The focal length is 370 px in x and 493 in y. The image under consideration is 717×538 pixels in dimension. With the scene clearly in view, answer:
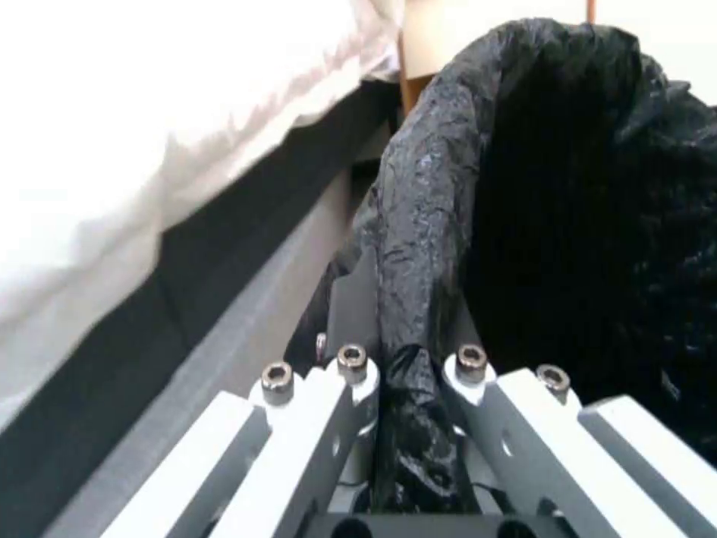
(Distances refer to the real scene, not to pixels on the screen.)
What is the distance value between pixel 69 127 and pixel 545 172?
27.9 cm

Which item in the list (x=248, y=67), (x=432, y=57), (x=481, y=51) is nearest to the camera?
(x=481, y=51)

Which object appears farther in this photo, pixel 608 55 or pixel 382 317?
pixel 608 55

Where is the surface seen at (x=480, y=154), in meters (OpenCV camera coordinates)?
(0.043, -0.031, 0.131)

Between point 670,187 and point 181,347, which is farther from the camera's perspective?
point 181,347

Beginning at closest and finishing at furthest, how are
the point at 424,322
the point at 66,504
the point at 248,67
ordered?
1. the point at 424,322
2. the point at 66,504
3. the point at 248,67

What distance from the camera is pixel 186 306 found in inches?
15.24

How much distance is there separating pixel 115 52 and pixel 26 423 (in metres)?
0.205

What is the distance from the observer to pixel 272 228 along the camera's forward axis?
53.0 centimetres

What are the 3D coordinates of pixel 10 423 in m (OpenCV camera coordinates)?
(-0.232, 0.077, 0.245)

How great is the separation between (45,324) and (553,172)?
312mm

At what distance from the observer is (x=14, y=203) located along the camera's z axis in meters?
0.207

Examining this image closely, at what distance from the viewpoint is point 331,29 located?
566 mm

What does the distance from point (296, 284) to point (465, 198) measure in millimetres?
472

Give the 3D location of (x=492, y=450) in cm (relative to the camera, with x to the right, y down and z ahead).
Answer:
(3.1, 3.2, 8.5)

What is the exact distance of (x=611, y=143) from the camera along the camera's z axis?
0.555 ft

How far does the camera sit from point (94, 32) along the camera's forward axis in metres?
0.253

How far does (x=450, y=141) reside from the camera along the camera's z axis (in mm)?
120

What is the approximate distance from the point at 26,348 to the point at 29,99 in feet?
0.378

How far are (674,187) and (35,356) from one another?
370 millimetres

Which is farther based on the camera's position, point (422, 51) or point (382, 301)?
point (422, 51)

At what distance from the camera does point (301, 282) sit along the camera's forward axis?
59.1 cm

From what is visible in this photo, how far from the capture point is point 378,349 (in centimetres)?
10.1
